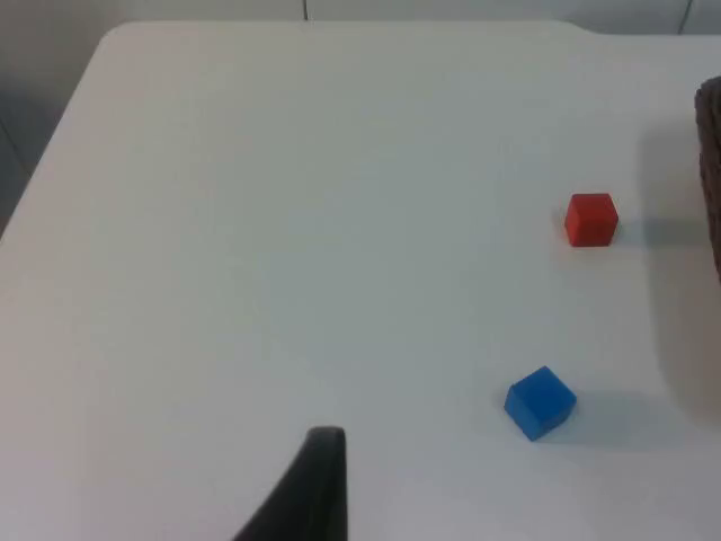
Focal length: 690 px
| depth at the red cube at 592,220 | 20.2 inches |
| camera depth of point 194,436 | 17.2 inches |
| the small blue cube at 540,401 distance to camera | 16.5 inches |
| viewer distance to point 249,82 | 26.9 inches |
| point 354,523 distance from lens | 15.7 inches |
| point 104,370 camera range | 18.5 inches |
